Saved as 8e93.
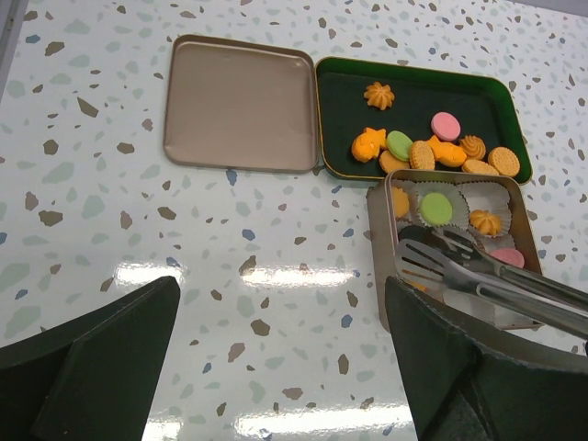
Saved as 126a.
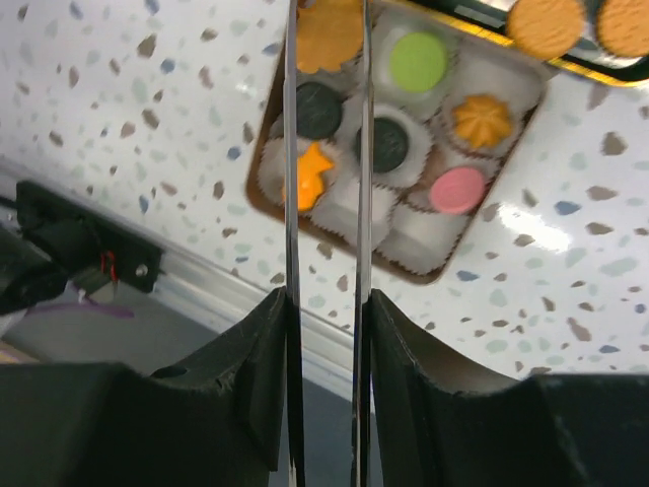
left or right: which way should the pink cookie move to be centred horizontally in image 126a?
left
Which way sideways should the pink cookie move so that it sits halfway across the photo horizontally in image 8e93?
left
